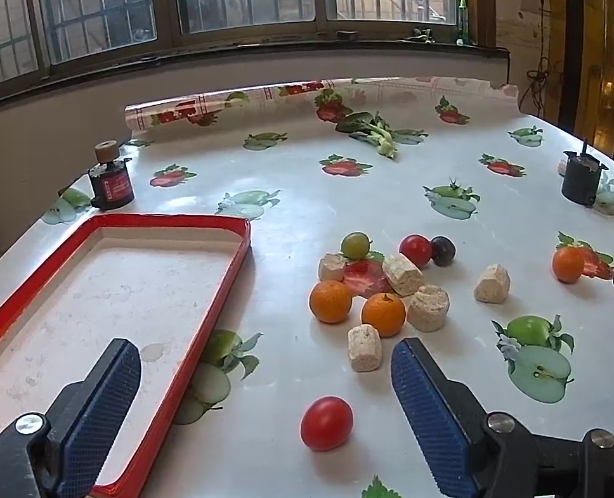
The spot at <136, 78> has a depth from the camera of 136.4 cm.
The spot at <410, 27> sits 137.5 cm from the camera.
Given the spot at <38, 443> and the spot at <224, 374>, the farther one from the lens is the spot at <224, 374>.
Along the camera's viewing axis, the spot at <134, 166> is 63.2 cm out.
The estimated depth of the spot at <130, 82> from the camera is 137.1 cm.
